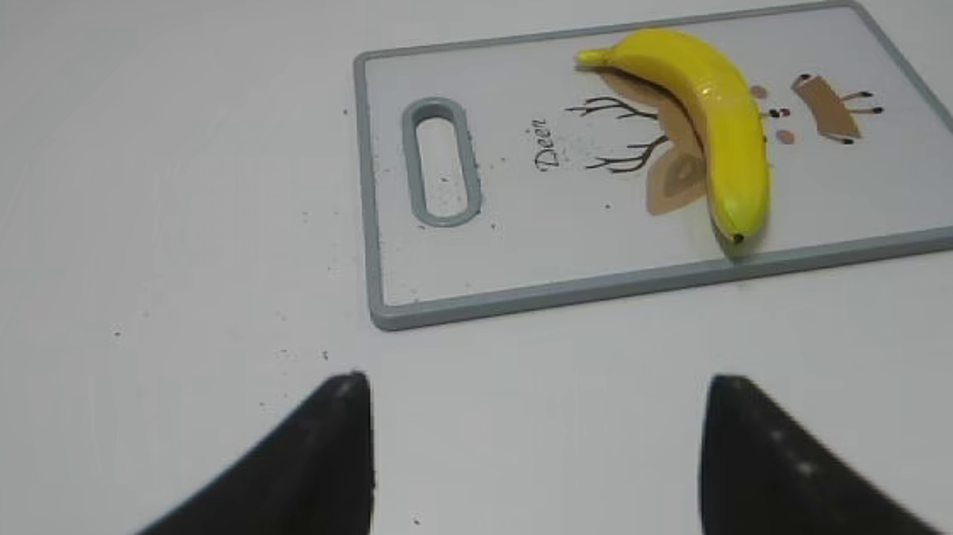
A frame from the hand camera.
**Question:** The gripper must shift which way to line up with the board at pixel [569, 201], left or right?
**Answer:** Right.

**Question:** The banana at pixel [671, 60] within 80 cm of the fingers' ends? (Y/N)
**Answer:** Y.

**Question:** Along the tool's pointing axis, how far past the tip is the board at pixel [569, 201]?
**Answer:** 34.6 cm.

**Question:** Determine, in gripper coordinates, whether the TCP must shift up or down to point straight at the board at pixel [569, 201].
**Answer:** Down.

